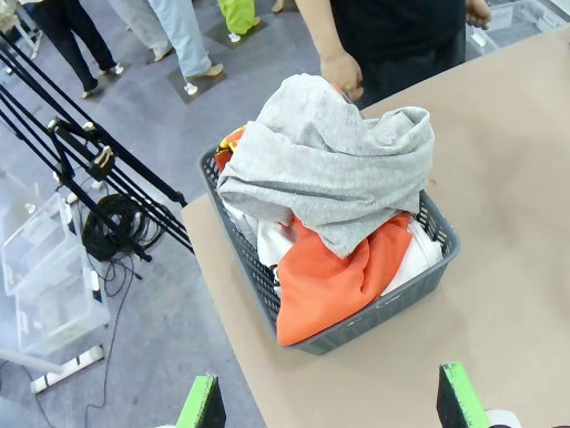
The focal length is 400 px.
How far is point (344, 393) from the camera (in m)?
0.492
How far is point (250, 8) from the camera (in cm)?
206.5
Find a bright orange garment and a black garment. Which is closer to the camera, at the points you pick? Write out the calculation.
Bright orange garment: pixel (326, 288), depth ~ 38.7 cm
Black garment: pixel (60, 14), depth ~ 173.2 cm
Compare the depths: 38.7 < 173.2
Answer: bright orange garment
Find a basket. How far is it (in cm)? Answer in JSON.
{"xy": [430, 217], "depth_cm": 43.9}
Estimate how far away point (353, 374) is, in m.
0.499
